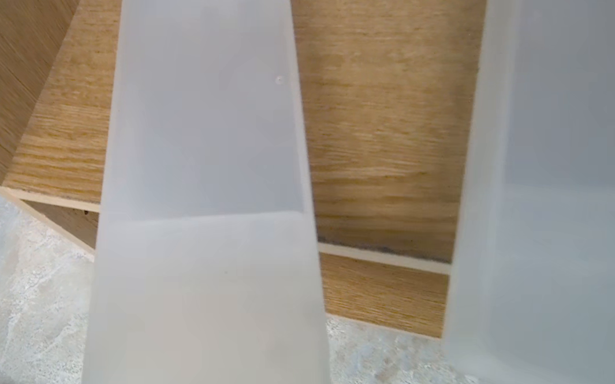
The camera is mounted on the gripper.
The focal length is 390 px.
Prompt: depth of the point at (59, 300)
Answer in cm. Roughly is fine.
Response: It's about 30 cm away.

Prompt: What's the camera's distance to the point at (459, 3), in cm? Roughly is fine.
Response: Somewhere near 18 cm.

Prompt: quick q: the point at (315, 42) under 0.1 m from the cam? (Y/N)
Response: N.

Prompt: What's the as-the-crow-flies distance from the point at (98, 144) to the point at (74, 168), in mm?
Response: About 14 mm apart.

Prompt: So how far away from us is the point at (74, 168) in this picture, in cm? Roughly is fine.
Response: The camera is 15 cm from the point at (74, 168).

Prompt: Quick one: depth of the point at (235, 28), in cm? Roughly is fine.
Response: Depth: 14 cm.

